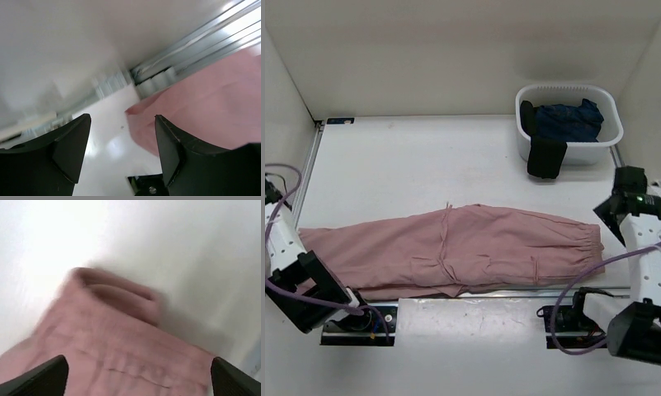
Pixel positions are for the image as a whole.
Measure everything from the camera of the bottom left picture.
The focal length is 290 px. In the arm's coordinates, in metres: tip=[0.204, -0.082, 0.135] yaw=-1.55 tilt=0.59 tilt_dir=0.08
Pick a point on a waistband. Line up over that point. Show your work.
Waistband: pixel (144, 344)
Where the gripper would land: (149, 310)
Gap right in the picture ≈ -0.002 m
Gap up in the picture ≈ -0.021 m
Picture right, in the arm's axes = (cos(yaw), sin(yaw)) = (cos(-1.55), sin(-1.55)) = (0.021, -1.000)
Picture up, in the arm's axes = (-sin(yaw), cos(yaw)) = (1.000, 0.021)
Move = gap right · picture right + gap up · picture up = -0.002 · (0.021, -1.000) + (-0.021) · (1.000, 0.021) = (-0.021, 0.002) m
Target = tip + move = (0.204, -0.082) + (-0.021, 0.002) = (0.183, -0.080) m
Distance to move = √((-0.021)² + 0.002²) = 0.021 m
Lined up before moving (within 0.02 m)? 0.021 ≥ 0.02, so no
